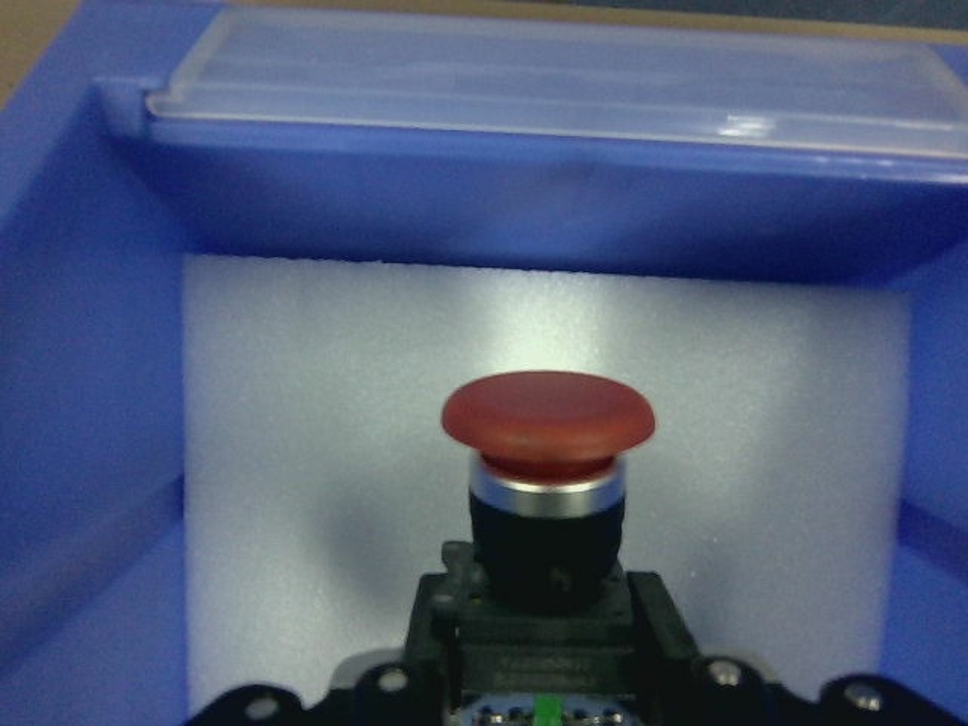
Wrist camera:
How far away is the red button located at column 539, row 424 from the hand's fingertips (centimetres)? 5.5 cm
